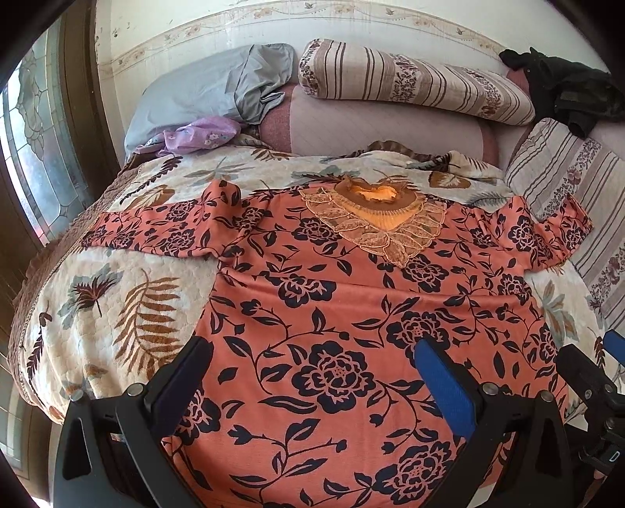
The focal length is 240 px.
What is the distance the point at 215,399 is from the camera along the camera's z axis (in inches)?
7.26

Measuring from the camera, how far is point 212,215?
0.333m

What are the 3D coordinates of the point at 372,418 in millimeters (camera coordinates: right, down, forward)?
(54, 132, 177)

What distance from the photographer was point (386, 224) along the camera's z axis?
387 millimetres

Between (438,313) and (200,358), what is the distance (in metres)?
0.258

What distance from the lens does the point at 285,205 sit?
41.5cm

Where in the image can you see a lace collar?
(375, 223)

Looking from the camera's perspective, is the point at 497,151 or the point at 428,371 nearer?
the point at 428,371

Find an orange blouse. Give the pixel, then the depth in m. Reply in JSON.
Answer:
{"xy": [336, 313], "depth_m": 0.259}

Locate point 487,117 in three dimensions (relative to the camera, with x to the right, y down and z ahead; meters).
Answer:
(0.558, -0.480, 0.491)

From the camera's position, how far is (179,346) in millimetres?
225

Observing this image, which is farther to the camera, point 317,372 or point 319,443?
point 317,372

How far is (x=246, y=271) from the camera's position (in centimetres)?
30.4

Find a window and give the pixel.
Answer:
(35, 168)

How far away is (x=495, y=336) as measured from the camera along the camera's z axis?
0.740ft

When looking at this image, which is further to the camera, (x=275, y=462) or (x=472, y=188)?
(x=472, y=188)

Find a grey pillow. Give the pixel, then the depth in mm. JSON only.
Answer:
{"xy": [219, 90], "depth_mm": 546}

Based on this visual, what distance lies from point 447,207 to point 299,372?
421mm

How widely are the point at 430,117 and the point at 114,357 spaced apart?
0.883 meters

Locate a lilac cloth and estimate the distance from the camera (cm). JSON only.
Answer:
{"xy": [199, 133], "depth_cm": 52.7}

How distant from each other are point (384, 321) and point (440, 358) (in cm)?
16.7

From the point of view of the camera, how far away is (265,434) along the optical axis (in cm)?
16.9

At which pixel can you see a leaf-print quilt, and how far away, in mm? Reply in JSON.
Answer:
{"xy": [117, 305], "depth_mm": 253}
